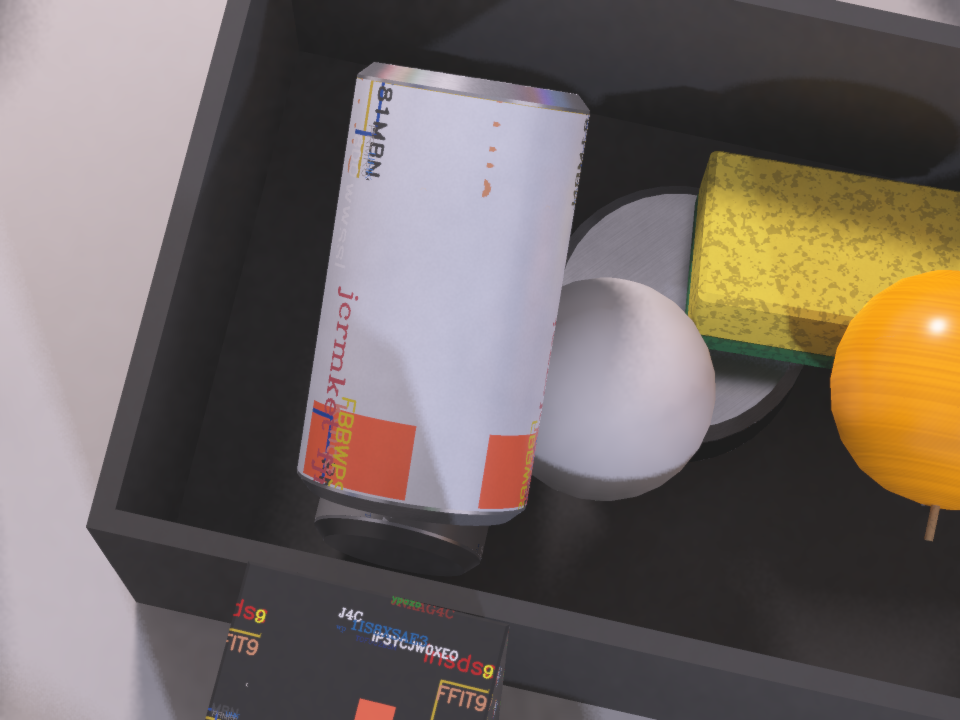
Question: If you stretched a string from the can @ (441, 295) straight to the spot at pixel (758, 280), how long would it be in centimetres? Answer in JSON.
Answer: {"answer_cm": 12.3}

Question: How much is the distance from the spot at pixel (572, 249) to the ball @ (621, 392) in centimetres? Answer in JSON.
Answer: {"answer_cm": 9.2}

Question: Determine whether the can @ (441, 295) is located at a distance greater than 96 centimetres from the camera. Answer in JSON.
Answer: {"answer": false}

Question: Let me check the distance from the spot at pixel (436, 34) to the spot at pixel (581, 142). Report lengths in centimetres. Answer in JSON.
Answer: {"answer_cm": 13.0}

